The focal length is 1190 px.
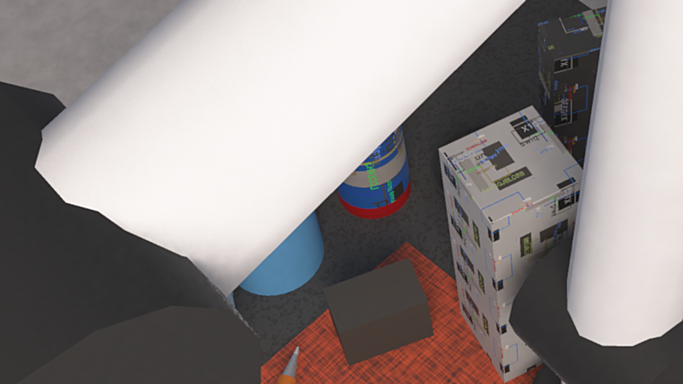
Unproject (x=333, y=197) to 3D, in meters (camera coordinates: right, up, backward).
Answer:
(-0.007, -0.005, -1.029)

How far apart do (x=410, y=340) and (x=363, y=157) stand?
0.589 m

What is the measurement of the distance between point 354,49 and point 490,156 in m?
0.441

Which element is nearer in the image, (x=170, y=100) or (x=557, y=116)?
(x=170, y=100)

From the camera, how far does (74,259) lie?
29.6cm

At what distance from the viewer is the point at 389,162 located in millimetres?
958

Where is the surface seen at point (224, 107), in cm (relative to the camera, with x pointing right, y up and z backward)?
(-3.2, 2.3, -32.0)

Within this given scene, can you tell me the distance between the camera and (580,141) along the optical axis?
939 millimetres

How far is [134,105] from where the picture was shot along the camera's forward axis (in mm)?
322

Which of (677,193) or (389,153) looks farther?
(389,153)

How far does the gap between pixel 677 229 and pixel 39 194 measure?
15.38 inches

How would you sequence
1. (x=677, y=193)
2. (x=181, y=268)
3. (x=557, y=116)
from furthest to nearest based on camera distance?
1. (x=557, y=116)
2. (x=677, y=193)
3. (x=181, y=268)

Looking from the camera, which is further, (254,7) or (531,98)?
(531,98)

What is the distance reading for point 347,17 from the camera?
0.327 meters

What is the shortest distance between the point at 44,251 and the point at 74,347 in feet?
0.100

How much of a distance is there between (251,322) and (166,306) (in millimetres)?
682

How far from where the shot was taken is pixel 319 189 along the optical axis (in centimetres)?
34.4

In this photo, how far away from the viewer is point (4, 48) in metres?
2.561

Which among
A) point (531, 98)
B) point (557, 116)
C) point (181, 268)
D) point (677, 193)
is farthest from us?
point (531, 98)

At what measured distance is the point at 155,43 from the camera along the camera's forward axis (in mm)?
334

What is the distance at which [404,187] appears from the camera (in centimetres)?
100.0

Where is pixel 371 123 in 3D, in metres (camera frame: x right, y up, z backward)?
(0.009, 0.020, -0.341)

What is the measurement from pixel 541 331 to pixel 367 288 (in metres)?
0.203
